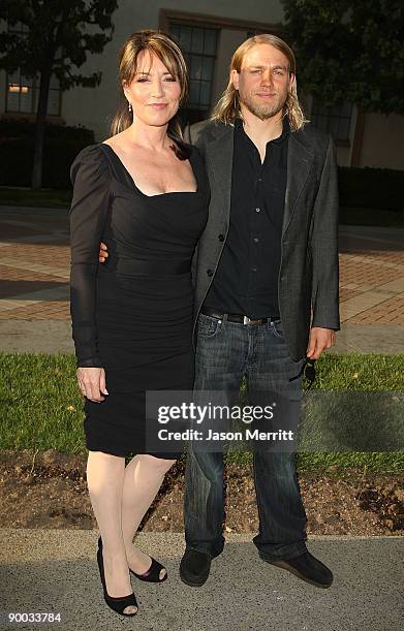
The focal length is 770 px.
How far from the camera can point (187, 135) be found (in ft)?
10.8

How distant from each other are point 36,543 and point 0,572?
0.31 m

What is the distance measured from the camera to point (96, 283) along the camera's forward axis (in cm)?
290

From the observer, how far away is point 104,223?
110 inches

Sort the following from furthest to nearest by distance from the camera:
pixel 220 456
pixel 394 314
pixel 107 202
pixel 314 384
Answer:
1. pixel 394 314
2. pixel 314 384
3. pixel 220 456
4. pixel 107 202

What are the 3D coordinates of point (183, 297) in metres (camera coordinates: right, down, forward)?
(-0.07, -0.07, 3.01)

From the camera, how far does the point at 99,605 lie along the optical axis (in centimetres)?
314

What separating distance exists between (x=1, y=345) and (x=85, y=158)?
4384 mm

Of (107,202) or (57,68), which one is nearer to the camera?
(107,202)

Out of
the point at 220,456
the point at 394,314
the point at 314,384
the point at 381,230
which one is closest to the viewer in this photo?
the point at 220,456

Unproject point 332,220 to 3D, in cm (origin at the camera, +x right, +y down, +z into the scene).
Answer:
(54, -40, 320)

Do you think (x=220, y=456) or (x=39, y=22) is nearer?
(x=220, y=456)

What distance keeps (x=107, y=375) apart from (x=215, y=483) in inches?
29.9

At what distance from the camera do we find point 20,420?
5114 mm

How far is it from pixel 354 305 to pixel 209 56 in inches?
708

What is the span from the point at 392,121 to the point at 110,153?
82.4ft

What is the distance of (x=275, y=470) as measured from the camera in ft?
11.0

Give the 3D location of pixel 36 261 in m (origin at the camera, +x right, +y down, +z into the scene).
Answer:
(-2.34, -0.76, 10.90)

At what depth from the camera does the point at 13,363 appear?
6325 millimetres

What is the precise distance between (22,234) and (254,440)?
1059cm

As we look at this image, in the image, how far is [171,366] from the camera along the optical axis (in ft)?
9.89

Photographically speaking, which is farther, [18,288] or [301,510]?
[18,288]

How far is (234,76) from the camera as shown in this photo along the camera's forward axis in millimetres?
3188
